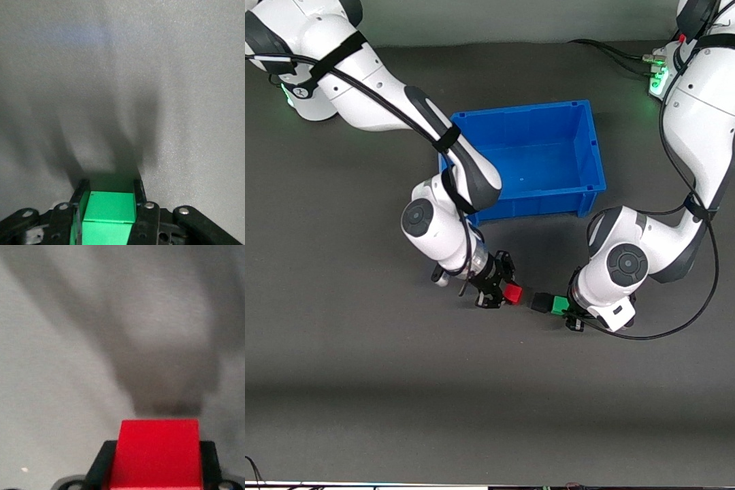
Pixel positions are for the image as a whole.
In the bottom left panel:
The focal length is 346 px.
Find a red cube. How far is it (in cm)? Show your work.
Location: (156, 465)
Edges: (110, 477), (202, 477)
Apparent span = 202 - 110 = 92 px
Actual span ~ 3.5 cm
Distance = focal length * actual span / apparent span = 346 * 3.5 / 92 = 13.2 cm
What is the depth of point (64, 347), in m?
0.157
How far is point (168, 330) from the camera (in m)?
0.151
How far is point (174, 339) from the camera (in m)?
0.154
